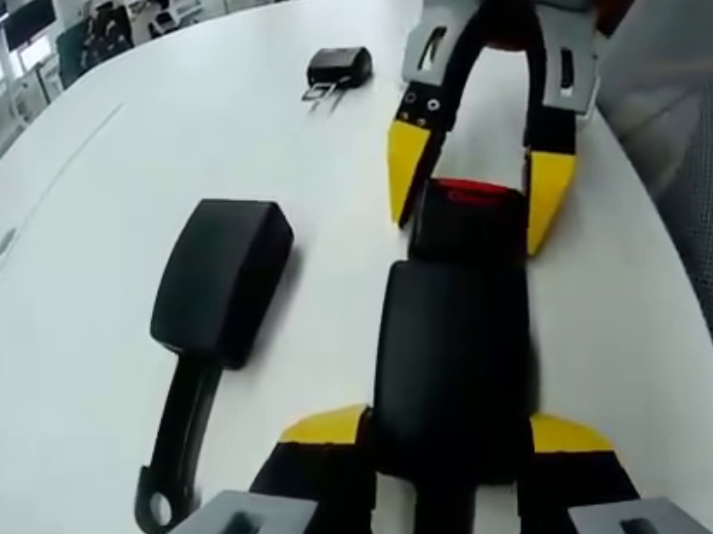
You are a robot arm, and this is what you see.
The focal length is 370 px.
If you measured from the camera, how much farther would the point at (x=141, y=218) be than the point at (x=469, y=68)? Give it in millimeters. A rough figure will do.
59 millimetres
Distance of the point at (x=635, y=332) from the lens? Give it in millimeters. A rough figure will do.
123 millimetres
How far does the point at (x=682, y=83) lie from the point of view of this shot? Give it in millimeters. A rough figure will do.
158 millimetres
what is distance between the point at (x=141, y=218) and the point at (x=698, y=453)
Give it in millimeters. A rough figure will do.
338 millimetres
